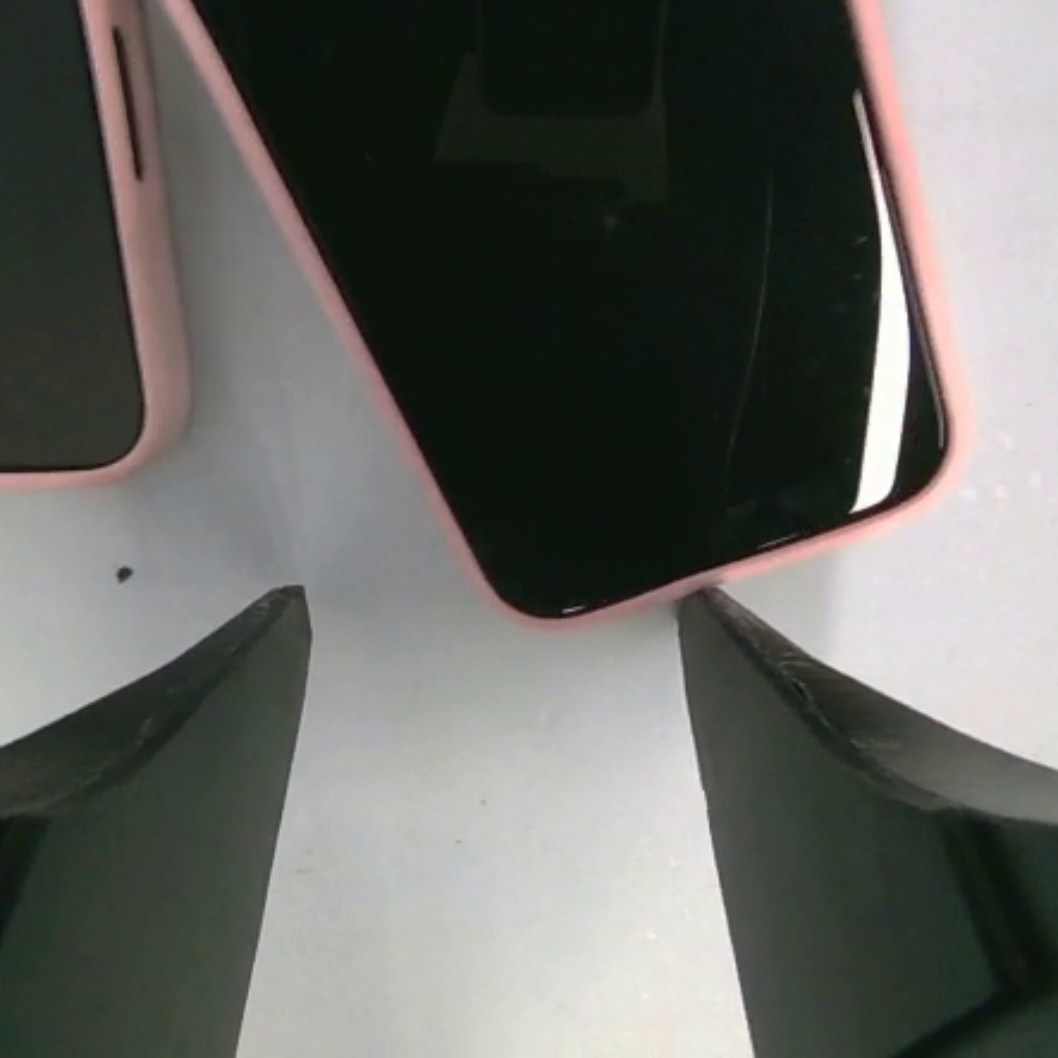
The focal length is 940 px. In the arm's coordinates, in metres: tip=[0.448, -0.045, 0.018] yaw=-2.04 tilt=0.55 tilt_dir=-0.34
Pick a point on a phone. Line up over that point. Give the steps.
Phone: pixel (581, 163)
Spot straight below the gripper: (495, 603)
Offset right in the image ≈ 0.013 m
Offset up in the image ≈ 0.066 m
Image right, in the arm's axes = (cos(yaw), sin(yaw)) = (cos(-2.04), sin(-2.04)) = (-0.452, -0.892)
Image up, in the arm's axes = (-sin(yaw), cos(yaw)) = (0.892, -0.452)
Move = offset right × image right + offset up × image up = 0.013 × (-0.452, -0.892) + 0.066 × (0.892, -0.452) = (0.053, -0.041) m
New position = tip + move = (0.448, -0.045) + (0.053, -0.041) = (0.501, -0.086) m
Distance to move = √(0.053² + (-0.041)²) = 0.067 m
Lined up before the move (within 0.02 m)? 0.067 ≥ 0.02, so no
